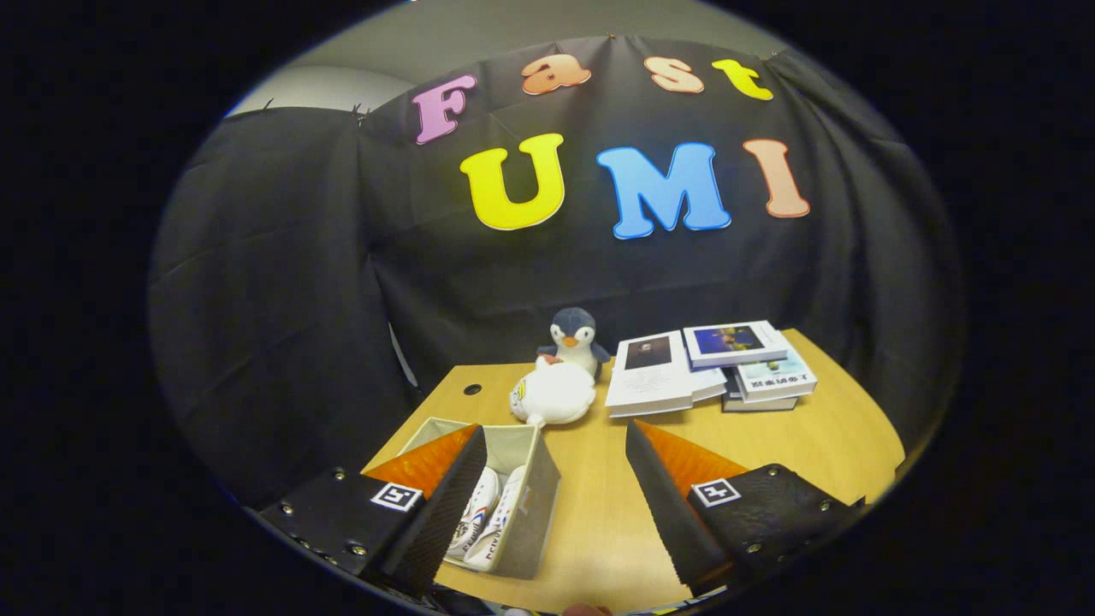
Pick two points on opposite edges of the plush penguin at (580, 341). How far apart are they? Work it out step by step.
Actual size ≈ 15.9 cm
Edge pixels: (551, 327), (609, 356)
Apparent size = √((609 - 551)² + (356 - 327)²) = 65 px
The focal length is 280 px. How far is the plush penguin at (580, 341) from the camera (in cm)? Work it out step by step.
Distance = focal length · actual size / apparent size = 280 · 15.9 / 65 = 68.5 cm
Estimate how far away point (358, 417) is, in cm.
80.9
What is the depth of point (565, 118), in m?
0.651
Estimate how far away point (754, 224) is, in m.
0.650
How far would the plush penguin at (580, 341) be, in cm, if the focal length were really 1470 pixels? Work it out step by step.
Distance = focal length · actual size / apparent size = 1470 · 15.9 / 65 = 359.6 cm
